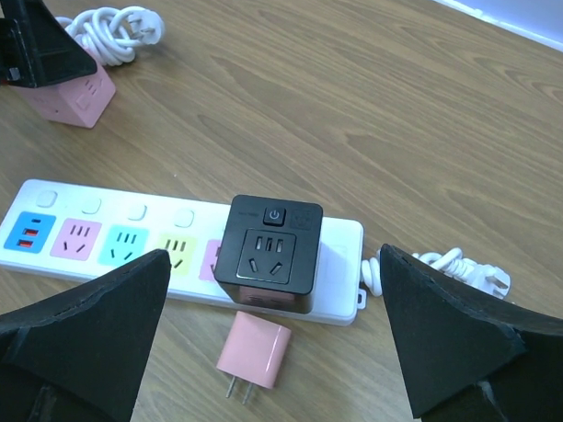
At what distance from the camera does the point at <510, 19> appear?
The point at <510, 19> sits about 41.5 centimetres away.

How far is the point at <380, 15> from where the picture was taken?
43.5 centimetres.

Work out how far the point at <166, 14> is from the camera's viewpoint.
Roughly 46.1 centimetres.

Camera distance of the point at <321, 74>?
Looks like 39.7 centimetres.

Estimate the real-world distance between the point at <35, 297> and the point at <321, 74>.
I'd say 34.8 centimetres.

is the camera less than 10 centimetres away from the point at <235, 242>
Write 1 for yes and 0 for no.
0

